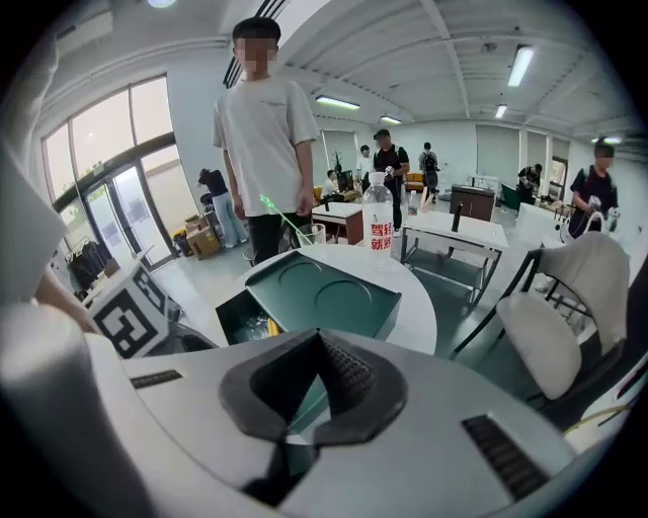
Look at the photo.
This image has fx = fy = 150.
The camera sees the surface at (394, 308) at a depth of 18.7 cm.
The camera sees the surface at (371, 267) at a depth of 36.5 cm.
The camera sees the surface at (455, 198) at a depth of 218.4 cm.
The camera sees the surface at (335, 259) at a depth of 43.4 cm.
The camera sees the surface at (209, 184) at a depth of 213.7 cm.
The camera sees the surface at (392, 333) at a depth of 22.1 cm.
